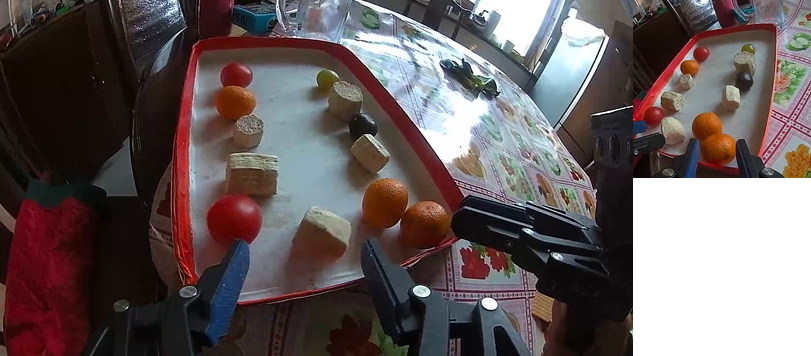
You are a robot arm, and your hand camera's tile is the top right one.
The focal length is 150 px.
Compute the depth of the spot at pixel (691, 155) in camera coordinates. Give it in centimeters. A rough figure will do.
9 cm.

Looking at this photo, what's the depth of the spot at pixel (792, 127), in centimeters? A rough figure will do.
16 cm.

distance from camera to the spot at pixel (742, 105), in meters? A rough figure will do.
0.20 m.

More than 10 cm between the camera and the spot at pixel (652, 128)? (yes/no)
Yes.

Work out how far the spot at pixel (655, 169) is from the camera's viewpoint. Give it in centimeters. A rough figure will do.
18 cm.

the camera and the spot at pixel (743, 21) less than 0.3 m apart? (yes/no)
No.

